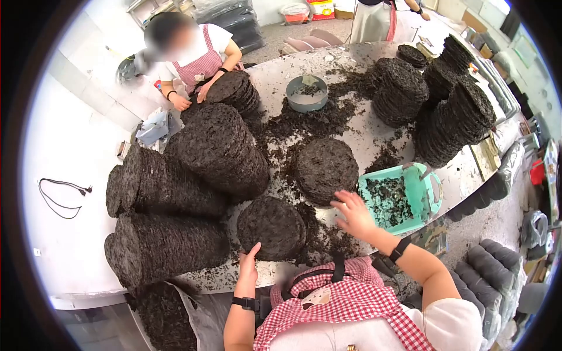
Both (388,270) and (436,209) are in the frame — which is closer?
(388,270)

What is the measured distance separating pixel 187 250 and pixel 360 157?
28.51 inches

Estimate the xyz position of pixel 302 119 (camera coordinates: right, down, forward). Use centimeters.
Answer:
(2.4, -27.3, 77.4)

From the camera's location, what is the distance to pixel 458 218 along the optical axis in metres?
1.058

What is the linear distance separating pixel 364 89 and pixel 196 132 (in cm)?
78.2

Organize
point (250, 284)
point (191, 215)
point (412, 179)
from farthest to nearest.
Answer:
1. point (412, 179)
2. point (191, 215)
3. point (250, 284)

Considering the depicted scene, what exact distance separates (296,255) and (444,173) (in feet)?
2.574

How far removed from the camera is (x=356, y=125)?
0.759 m

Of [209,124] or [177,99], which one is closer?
[209,124]

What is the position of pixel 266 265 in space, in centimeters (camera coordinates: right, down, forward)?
(-12.5, 33.7, 65.3)

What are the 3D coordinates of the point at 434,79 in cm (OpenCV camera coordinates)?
(67.5, -50.3, 58.1)

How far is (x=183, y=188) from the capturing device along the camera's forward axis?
1.597 ft

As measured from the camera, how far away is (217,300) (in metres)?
0.724

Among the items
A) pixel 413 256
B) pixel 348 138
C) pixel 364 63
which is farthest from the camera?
pixel 364 63

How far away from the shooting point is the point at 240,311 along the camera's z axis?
345 mm

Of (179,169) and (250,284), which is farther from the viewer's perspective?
(179,169)

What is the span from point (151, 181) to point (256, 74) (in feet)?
2.675

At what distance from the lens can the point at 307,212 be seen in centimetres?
68.4

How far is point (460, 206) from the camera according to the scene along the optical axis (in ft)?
3.010

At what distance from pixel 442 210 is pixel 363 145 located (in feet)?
1.625

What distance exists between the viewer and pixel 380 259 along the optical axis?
1.249 ft

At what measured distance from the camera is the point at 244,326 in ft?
1.072

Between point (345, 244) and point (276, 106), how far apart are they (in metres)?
0.691
